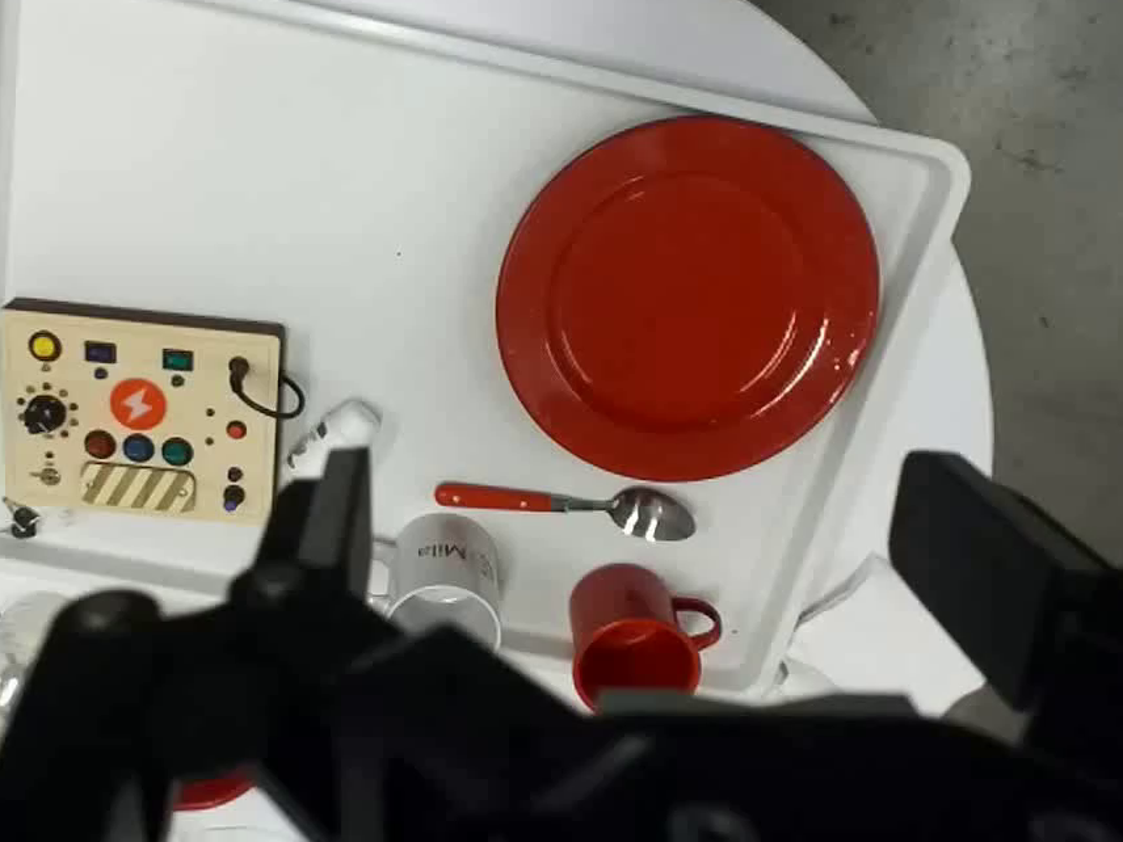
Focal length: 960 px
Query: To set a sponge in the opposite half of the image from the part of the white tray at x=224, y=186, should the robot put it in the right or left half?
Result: right
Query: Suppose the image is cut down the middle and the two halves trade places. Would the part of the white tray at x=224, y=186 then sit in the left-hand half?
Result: no
